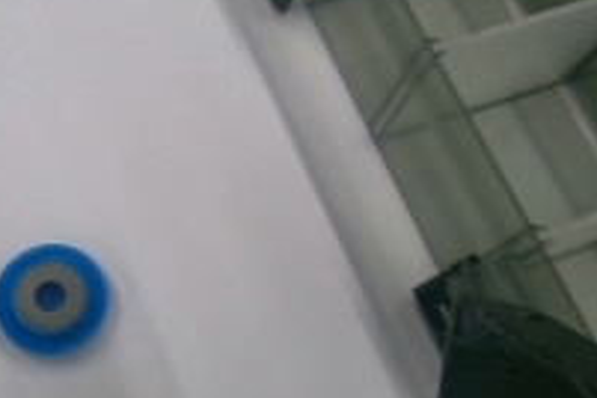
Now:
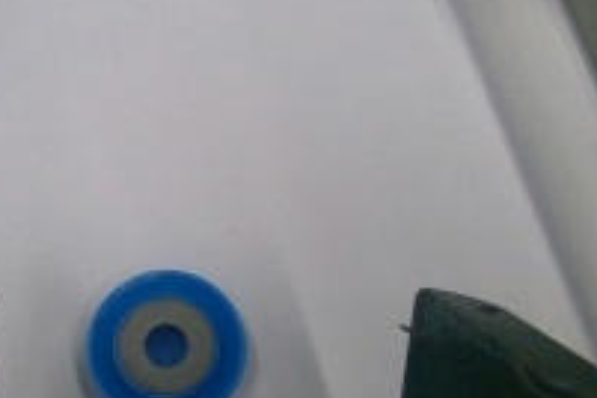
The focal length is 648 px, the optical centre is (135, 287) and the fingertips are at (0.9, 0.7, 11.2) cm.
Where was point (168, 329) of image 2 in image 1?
[52, 284]
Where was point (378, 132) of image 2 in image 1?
[201, 137]
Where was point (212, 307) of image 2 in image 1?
[82, 267]
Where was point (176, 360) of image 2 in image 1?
[58, 307]
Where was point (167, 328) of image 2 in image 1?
[51, 284]
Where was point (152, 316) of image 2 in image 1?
[40, 276]
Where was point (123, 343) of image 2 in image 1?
[19, 296]
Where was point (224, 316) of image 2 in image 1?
[91, 273]
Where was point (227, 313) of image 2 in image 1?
[93, 270]
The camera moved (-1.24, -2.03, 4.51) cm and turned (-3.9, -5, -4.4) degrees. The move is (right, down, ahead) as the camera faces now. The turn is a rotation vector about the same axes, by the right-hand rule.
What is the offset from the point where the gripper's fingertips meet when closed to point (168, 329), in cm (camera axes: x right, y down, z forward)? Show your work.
Same point in image 1: (52, 284)
Lens distortion: small
Corrected for the turn = (52, 284) rotated by (3.9, 5, 4.4) degrees = (111, 236)
Shift in y = 236 − 329 = -93 px
Pixels from centre = 236 − 287 = -51 px
Depth = (focal length × move down − pixels from centre × move ahead) ÷ shift = (648 × (-2.03) − (-51) × 4.51) ÷ (-93) = (-1315.44 − (-230.01)) ÷ (-93) = -1085.43 ÷ (-93) = 11.7 cm
Right of the camera = (x − centre x) × depth ÷ focal length = (168 − 135) × 11.7 ÷ 648 = 0.6 cm
Down from the camera = (y − centre y) × depth ÷ focal length = (329 − 287) × 11.7 ÷ 648 = 0.8 cm
From the fingertips = (right, down, depth) − fingertips = (0.6, 0.8, 11.7) − (0.9, 0.7, 11.2) = (-0.3, 0.1, 0.5) cm
If I closed now, would that point be between the fingertips? yes
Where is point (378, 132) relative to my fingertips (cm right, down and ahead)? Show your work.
Same point in image 1: (201, 137)
Lens distortion: small
Corrected for the turn = (201, 137) rotated by (3.9, 5, 4.4) degrees = (274, 95)
Shift in x = 274 − 378 = -104 px
Pixels from centre = 274 − 135 = 139 px
Depth = (focal length × move right − pixels from centre × move ahead) ÷ shift = (648 × (-1.24) − 139 × 4.51) ÷ (-104) = (-803.52 − 626.89) ÷ (-104) = -1430.41 ÷ (-104) = 13.8 cm
Right of the camera = (x − centre x) × depth ÷ focal length = (378 − 135) × 13.8 ÷ 648 = 5.2 cm
Down from the camera = (y − centre y) × depth ÷ focal length = (132 − 287) × 13.8 ÷ 648 = -3.3 cm
From the fingertips = (right, down, depth) − fingertips = (5.2, -3.3, 13.8) − (0.9, 0.7, 11.2) = (4.3, -4.0, 2.6) cm
If I closed now, would that point be between the fingertips? no
